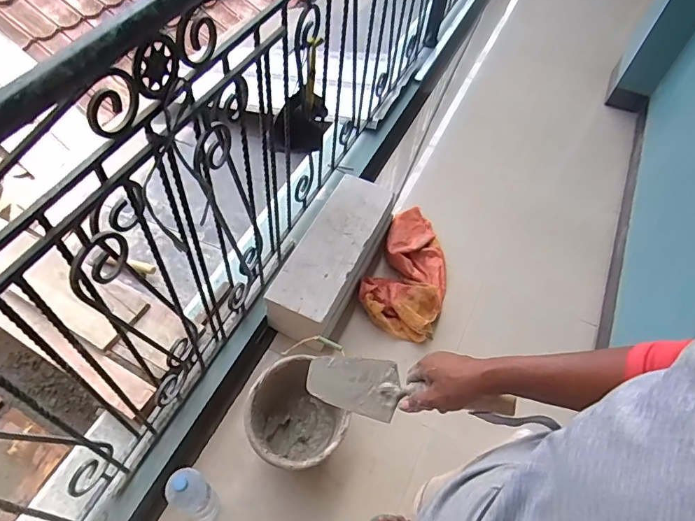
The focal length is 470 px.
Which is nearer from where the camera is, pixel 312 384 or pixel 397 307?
pixel 312 384

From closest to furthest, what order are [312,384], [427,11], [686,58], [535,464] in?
[535,464]
[312,384]
[686,58]
[427,11]

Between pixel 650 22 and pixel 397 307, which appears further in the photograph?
pixel 650 22

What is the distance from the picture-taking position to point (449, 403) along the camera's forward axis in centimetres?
59.2

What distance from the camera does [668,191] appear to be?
5.414 ft

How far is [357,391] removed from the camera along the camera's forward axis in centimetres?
70.1

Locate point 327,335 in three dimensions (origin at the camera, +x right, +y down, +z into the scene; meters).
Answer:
(-0.063, 0.228, 1.421)

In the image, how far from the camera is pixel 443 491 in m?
0.435

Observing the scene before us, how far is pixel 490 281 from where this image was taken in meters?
1.885

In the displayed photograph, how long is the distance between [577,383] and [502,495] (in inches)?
9.97

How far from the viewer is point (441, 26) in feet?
8.059

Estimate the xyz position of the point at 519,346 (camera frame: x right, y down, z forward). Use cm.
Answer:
(67.0, 33.7, 185.0)

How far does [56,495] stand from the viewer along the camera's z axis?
113.2 cm

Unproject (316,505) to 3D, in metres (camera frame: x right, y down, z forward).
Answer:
(-0.086, 0.679, 1.283)

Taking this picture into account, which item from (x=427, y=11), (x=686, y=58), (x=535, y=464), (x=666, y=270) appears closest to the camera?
(x=535, y=464)

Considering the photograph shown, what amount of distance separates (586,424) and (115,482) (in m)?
1.226

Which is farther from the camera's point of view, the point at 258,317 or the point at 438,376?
the point at 258,317

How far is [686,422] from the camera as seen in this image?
0.812ft

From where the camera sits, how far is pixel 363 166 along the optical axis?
212.7 centimetres

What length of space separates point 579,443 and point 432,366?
330 mm

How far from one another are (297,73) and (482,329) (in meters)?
1.191

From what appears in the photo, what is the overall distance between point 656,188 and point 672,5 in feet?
3.205

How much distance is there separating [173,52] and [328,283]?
83.9cm
